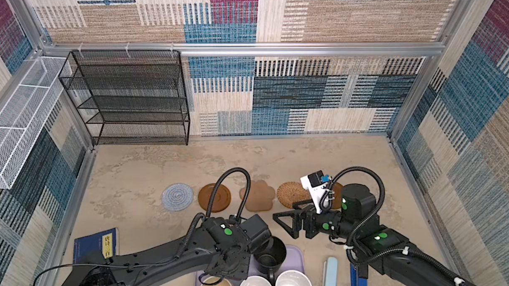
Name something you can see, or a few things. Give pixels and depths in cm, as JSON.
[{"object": "black wire mesh shelf", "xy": [123, 97], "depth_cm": 112.1}]
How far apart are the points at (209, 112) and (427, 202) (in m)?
0.82
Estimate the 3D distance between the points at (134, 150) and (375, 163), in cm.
88.3
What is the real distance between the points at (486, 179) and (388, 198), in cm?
27.5
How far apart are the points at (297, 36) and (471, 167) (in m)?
0.61
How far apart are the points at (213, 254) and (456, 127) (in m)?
0.83
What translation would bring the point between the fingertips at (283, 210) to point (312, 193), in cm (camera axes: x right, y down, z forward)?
5.3, -4.9, -7.9
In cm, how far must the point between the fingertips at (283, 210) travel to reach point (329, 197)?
13.2
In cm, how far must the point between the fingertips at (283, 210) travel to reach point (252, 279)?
19.0
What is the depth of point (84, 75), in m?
1.01
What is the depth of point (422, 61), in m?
1.03
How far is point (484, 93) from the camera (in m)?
0.82
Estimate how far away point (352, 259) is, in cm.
62.7
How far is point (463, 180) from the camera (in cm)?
91.0
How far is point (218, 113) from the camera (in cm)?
118.3
